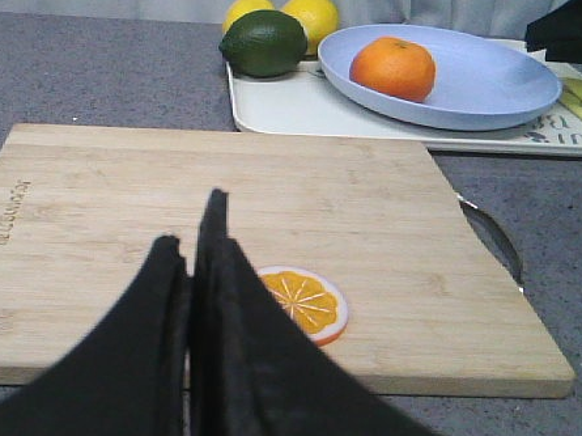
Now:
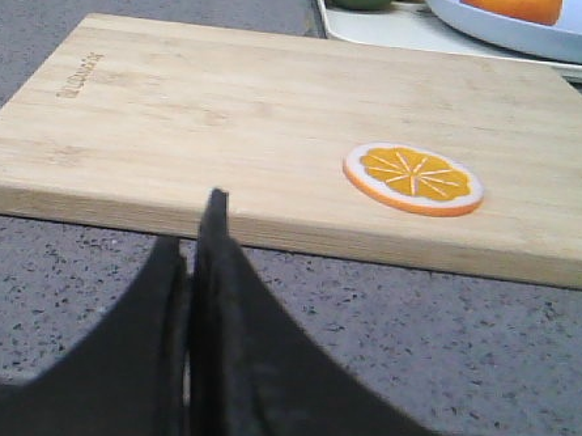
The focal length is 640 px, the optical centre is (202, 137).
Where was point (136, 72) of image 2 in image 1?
[61, 201]
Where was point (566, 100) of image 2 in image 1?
[430, 186]
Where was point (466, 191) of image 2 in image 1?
[334, 318]
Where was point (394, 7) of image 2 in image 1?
[297, 68]
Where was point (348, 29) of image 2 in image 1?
[254, 108]
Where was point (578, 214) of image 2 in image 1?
[422, 326]
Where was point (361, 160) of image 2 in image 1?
hidden
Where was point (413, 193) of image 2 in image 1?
hidden
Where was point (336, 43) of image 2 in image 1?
[240, 136]
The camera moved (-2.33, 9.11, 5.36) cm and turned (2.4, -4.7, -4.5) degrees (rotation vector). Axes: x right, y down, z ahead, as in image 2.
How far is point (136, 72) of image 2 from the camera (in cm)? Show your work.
Same point in image 1: (61, 201)
Lens distortion: small
Corrected for the turn = (61, 201) rotated by (-2.4, 4.7, 4.5) degrees = (109, 218)
Shift in y = 218 - 72 = 146 px
Pixels from centre = 218 - 137 = 81 px
Depth = (focal length * move down - pixels from centre * move ahead) / shift = (640 * 9.11 - 81 * 5.36) / 146 = (5830.4 - 434.16) / 146 = 5396.24 / 146 = 37.0 cm
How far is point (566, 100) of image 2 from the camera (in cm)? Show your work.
Same point in image 1: (430, 186)
Lens distortion: small
Corrected for the turn = (430, 186) rotated by (-2.4, 4.7, 4.5) degrees = (486, 236)
Shift in y = 236 - 100 = 136 px
Pixels from centre = 236 - 137 = 99 px
Depth = (focal length * move down - pixels from centre * move ahead) / shift = (640 * 9.11 - 99 * 5.36) / 136 = (5830.4 - 530.64) / 136 = 5299.76 / 136 = 39.0 cm
